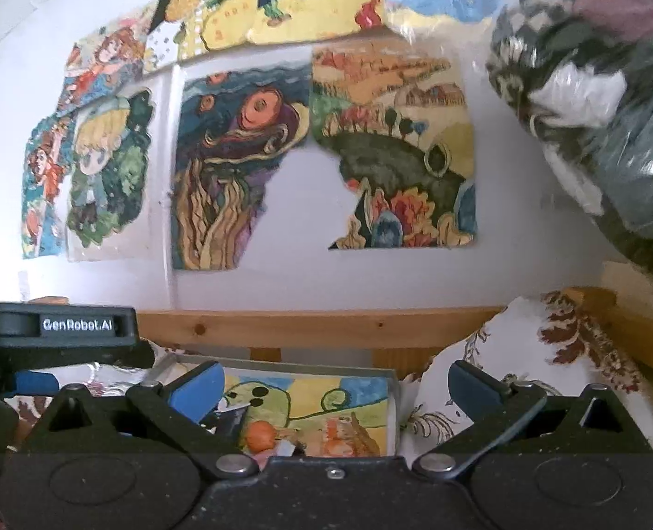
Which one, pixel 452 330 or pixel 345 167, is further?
pixel 345 167

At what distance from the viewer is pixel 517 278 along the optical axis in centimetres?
51.4

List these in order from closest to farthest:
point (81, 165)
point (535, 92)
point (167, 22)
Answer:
point (535, 92) → point (167, 22) → point (81, 165)

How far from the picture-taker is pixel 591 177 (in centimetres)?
29.5

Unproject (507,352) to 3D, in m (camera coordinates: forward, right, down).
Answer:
(0.330, 0.195, 0.093)

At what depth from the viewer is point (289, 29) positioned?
20.90 inches

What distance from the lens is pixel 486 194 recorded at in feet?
1.69

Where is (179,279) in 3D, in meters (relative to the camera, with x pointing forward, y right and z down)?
(0.598, -0.270, 0.025)

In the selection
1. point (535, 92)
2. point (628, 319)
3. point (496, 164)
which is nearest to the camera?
point (535, 92)

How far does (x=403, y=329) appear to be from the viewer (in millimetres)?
478

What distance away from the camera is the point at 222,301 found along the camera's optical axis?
58.9 centimetres

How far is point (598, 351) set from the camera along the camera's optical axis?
258mm

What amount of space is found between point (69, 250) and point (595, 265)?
1.08 meters

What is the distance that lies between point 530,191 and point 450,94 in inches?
8.31

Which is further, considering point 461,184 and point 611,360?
point 461,184

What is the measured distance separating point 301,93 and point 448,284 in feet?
1.32

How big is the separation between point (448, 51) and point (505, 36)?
25.8 cm

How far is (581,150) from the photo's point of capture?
0.29m

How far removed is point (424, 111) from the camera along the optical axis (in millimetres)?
516

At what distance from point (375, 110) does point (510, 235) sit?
303mm

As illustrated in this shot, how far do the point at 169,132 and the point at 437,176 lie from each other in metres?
0.49

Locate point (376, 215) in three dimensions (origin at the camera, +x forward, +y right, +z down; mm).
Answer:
(544, 78, -78)

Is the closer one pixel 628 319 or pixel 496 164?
pixel 628 319
